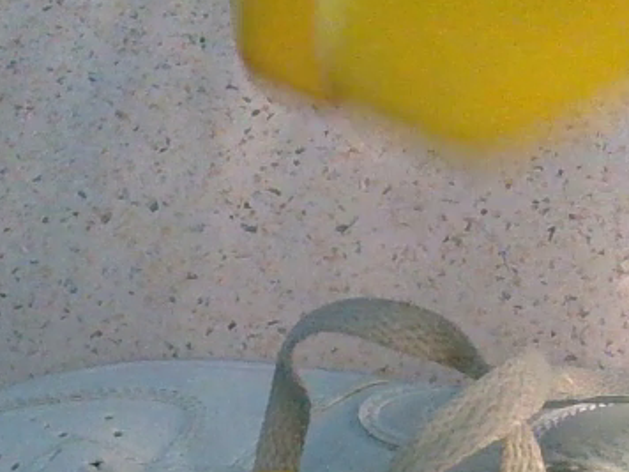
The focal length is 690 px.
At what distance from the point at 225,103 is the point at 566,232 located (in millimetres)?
132

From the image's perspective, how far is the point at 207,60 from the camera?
272 millimetres

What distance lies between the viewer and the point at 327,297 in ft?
0.727

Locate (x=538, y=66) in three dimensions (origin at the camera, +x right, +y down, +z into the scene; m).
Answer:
(0.013, -0.010, 0.039)

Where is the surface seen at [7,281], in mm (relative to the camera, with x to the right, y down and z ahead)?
(-106, 16, 241)

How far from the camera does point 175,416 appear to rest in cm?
15.9

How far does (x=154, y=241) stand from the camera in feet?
0.787

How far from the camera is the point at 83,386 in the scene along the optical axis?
17.6 centimetres

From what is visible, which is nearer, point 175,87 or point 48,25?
point 175,87

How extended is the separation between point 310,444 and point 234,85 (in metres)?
0.163

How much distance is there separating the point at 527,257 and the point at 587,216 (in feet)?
0.082

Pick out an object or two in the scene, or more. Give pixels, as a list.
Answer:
- lace (370,322)

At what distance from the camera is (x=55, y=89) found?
0.906 feet

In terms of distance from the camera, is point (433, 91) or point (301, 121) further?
point (301, 121)

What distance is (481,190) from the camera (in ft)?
0.761

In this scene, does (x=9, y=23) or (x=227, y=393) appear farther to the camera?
(x=9, y=23)

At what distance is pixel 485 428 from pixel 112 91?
0.230 metres

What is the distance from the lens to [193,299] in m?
0.228
